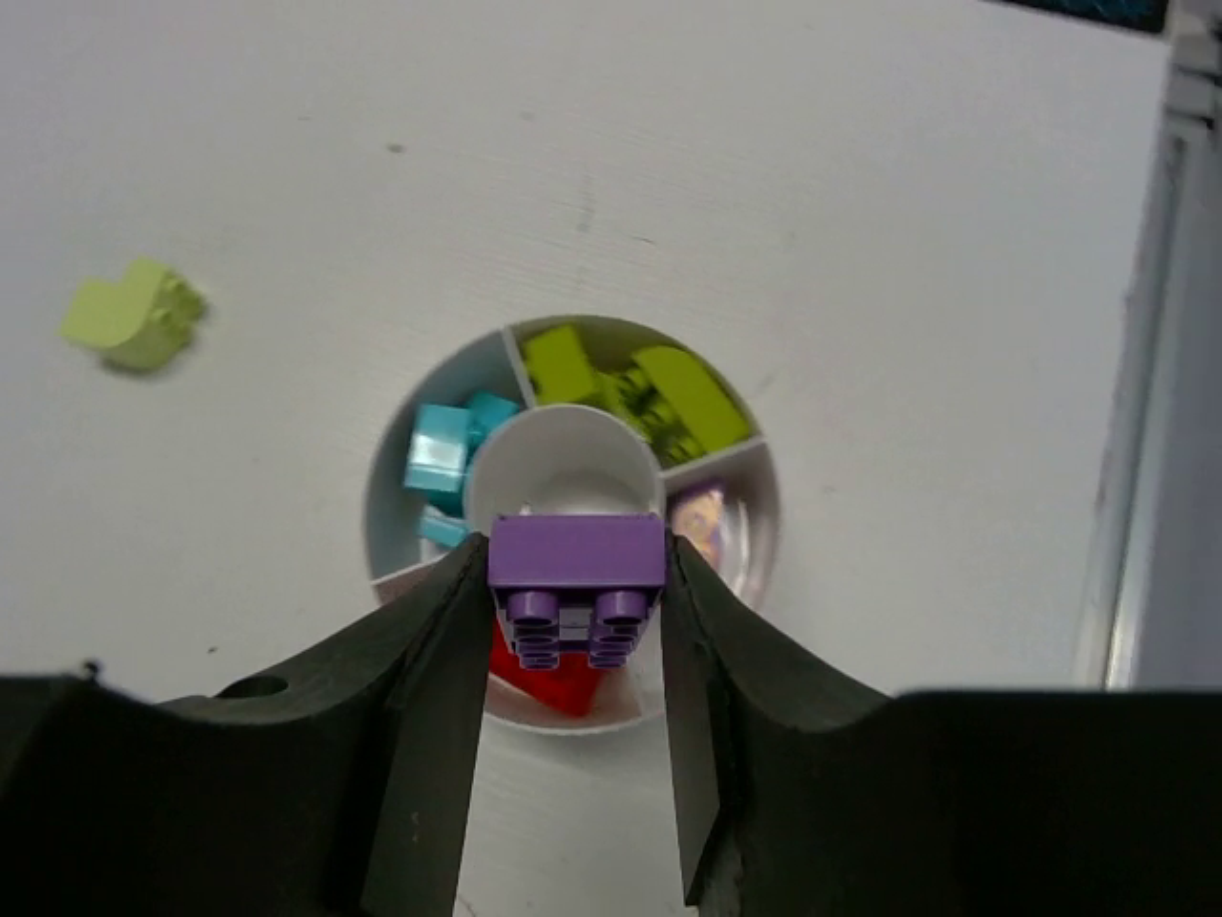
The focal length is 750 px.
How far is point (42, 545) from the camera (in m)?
0.360
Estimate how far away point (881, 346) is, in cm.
37.1
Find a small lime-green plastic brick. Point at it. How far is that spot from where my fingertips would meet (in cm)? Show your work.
Where the fingertips would meet: at (579, 553), depth ≈ 14.9 cm
Small lime-green plastic brick: at (138, 319), depth ≈ 35.0 cm
Ahead = object depth - fingertip depth = 35.0 - 14.9 = 20.1 cm
Right of the fingertips ≈ -21.8 cm
Down from the fingertips ≈ -8.7 cm
Straight-line distance = √(ahead² + right² + down²) = √(20.1² + (-21.8)² + (-8.7)²) = 30.9 cm
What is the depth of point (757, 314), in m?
0.376
